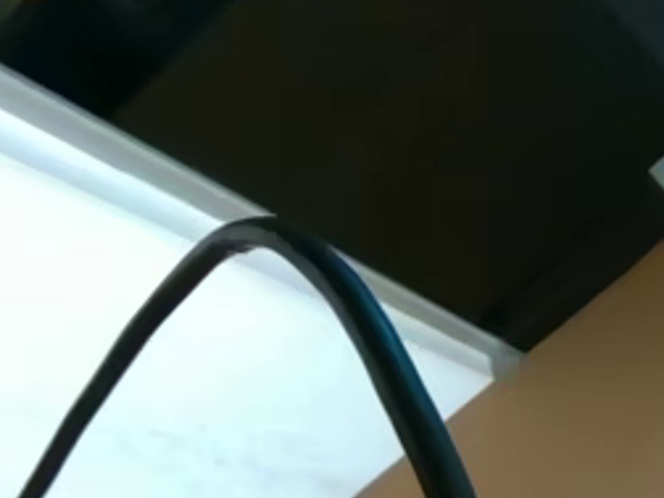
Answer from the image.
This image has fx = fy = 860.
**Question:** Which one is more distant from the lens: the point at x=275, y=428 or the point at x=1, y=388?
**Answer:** The point at x=275, y=428.

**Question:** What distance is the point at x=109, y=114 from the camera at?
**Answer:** 630 mm.

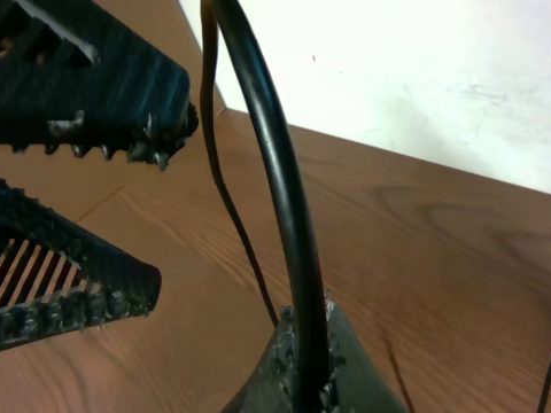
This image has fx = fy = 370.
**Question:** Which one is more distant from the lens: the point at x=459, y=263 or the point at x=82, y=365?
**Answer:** The point at x=82, y=365.

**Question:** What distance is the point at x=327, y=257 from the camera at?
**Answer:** 547 mm.

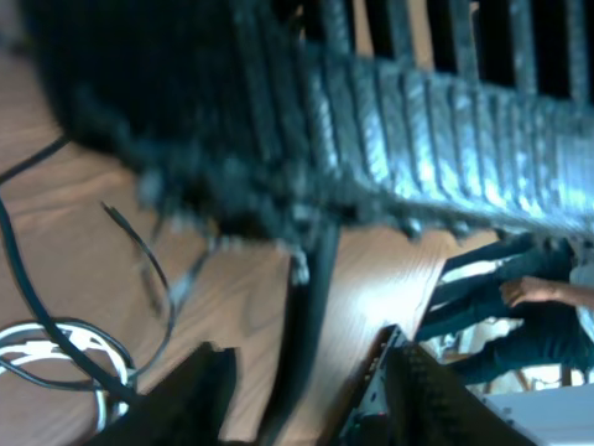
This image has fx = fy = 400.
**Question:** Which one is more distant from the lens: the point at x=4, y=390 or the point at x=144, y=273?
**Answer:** The point at x=144, y=273.

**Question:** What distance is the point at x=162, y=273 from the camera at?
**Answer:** 433 mm.

